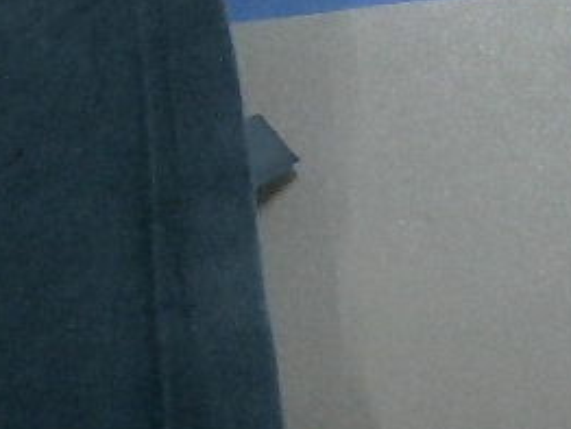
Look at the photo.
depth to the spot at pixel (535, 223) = 219 millimetres.
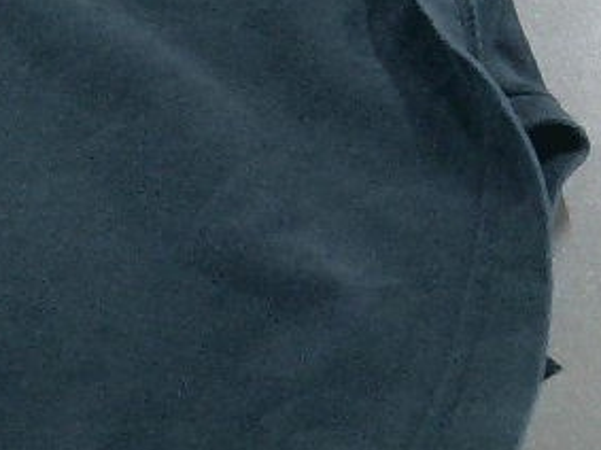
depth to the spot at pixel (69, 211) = 269 millimetres.
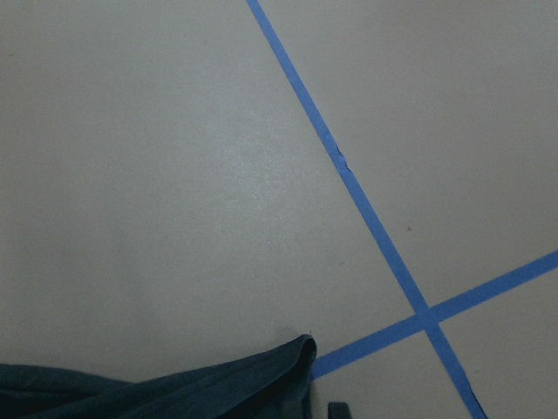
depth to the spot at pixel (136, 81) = 330 millimetres.
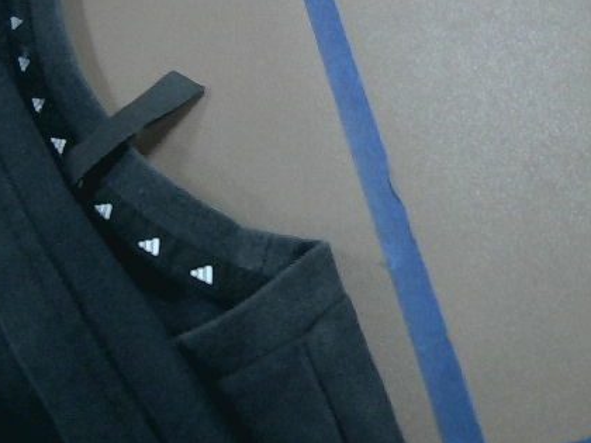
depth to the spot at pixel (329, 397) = 165 millimetres.
